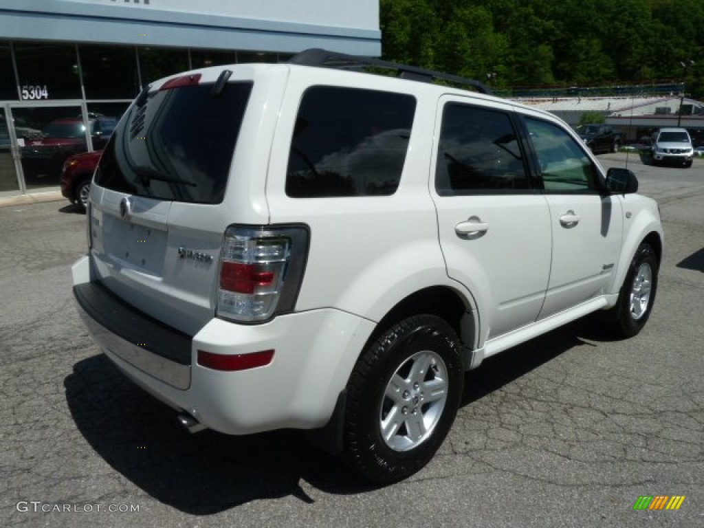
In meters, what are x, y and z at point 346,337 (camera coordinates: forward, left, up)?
(2.53, 0.02, -0.31)

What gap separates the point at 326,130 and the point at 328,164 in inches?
5.9

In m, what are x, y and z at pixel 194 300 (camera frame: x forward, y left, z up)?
(2.49, 0.65, -0.15)

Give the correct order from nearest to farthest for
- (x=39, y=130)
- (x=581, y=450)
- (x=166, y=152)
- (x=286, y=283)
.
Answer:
1. (x=286, y=283)
2. (x=166, y=152)
3. (x=581, y=450)
4. (x=39, y=130)

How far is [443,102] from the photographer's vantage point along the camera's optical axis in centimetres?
311

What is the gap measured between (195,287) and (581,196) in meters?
2.69

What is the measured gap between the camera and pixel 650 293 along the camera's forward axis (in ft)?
16.9

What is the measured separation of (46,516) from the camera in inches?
105

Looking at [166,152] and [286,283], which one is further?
[166,152]

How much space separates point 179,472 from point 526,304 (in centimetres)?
214

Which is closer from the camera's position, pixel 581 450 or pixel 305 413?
pixel 305 413

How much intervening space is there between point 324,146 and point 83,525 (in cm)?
194

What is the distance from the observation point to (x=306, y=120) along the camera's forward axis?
2514mm

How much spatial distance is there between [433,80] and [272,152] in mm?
1384

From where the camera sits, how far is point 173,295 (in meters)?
2.61

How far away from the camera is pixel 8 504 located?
9.05ft

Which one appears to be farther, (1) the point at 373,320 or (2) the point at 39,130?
(2) the point at 39,130

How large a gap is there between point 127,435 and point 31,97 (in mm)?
12895

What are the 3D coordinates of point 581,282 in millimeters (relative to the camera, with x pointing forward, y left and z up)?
(4070, -1544, -127)

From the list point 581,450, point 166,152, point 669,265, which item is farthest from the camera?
point 669,265

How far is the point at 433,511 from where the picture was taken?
275cm

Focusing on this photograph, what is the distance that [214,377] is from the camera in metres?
2.31

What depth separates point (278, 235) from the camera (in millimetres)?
2330
